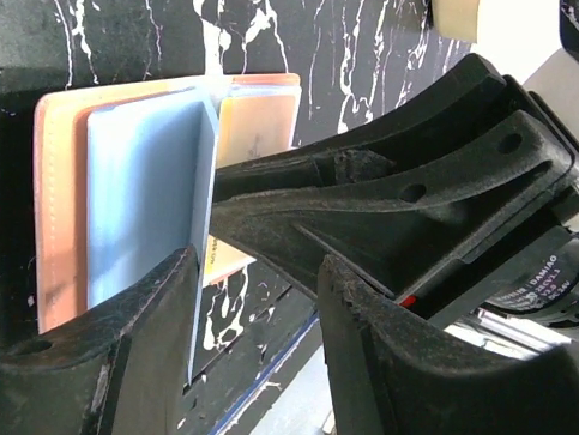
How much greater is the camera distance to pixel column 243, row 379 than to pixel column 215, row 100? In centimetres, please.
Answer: About 16.2 cm.
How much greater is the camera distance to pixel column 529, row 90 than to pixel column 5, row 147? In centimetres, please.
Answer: About 5.8 cm.
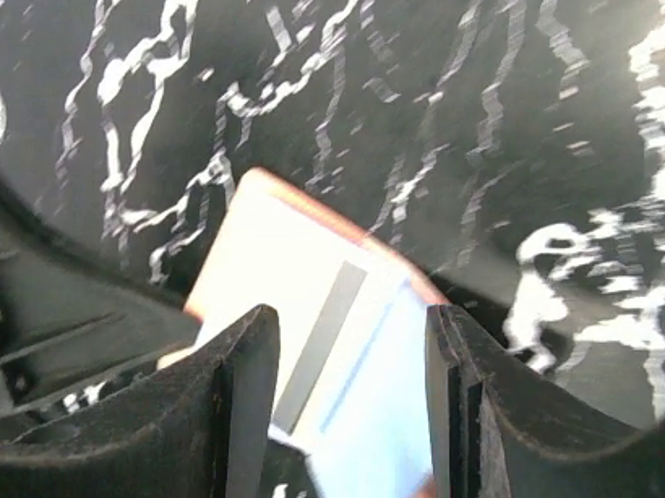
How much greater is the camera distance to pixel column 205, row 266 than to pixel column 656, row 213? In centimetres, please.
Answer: About 8.0 cm.
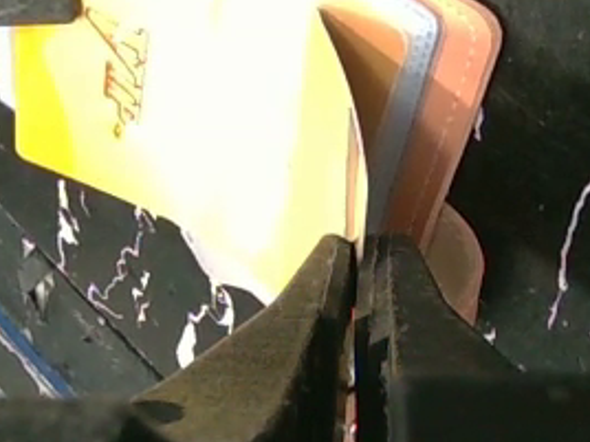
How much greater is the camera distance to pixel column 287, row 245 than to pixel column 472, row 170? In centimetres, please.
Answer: About 3.9 cm.
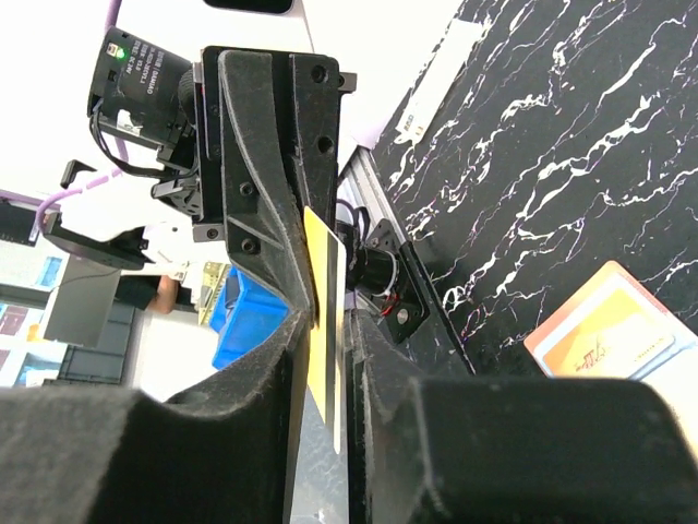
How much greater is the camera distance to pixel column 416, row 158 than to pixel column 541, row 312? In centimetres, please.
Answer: About 24.5 cm.
